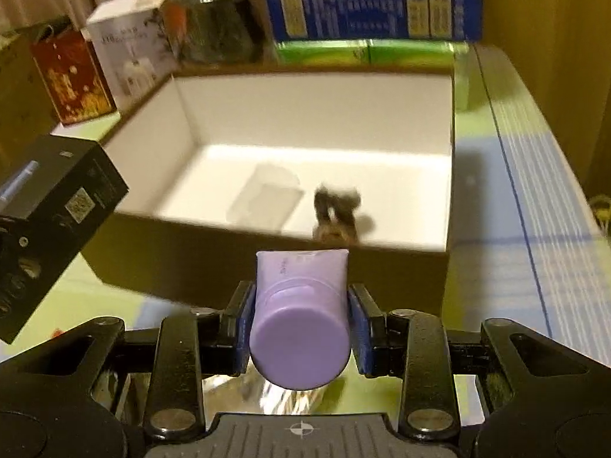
[request] Would the black product box near (65, 186) be on the left or right hand side of a person facing the camera head-on?
1) left
2) right
[reply] 2
[request] With the camera turning rightward, would whatever is at the centre of the current view leave the shot earlier or later than the black product box near (65, 186)?
1) earlier
2) later
[reply] 2
